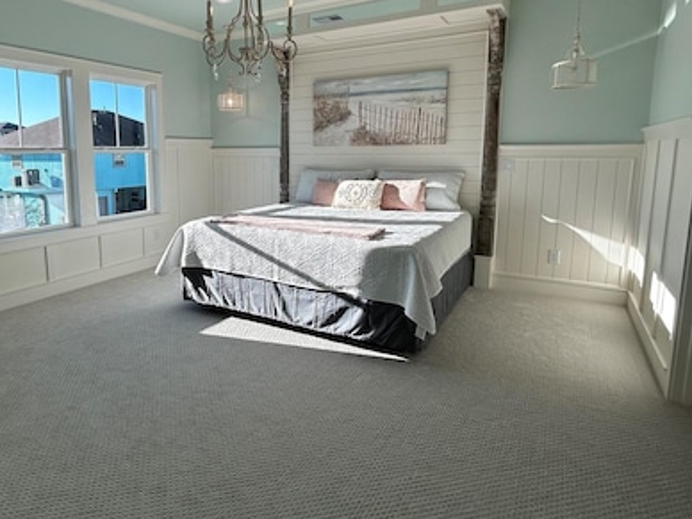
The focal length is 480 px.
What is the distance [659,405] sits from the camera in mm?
2708

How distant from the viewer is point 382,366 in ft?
9.61

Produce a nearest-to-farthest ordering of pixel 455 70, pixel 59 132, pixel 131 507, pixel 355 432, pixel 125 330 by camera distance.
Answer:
1. pixel 131 507
2. pixel 355 432
3. pixel 125 330
4. pixel 59 132
5. pixel 455 70

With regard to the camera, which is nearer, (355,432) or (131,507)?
(131,507)

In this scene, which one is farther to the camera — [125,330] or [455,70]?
[455,70]

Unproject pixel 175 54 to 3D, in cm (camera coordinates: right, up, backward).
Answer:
(-187, 224, -485)

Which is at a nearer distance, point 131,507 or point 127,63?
point 131,507

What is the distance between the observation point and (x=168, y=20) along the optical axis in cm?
453

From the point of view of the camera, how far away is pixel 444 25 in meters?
4.23

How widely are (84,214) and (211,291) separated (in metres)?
1.57

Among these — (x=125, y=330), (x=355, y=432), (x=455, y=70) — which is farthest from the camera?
(x=455, y=70)

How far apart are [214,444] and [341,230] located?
5.49ft

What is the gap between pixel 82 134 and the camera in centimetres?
388

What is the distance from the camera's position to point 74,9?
365 cm

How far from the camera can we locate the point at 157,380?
2.56m

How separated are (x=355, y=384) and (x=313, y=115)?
10.6 feet

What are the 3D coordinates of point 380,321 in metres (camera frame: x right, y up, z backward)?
(0.18, -0.37, -3.08)

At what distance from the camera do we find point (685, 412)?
266 centimetres

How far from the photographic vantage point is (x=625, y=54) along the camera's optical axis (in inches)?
156

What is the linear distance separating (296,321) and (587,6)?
332 cm

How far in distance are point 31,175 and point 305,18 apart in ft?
9.25

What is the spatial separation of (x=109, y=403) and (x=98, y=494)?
2.11 feet

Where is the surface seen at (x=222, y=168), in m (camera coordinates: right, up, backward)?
(-1.52, 1.11, -5.59)
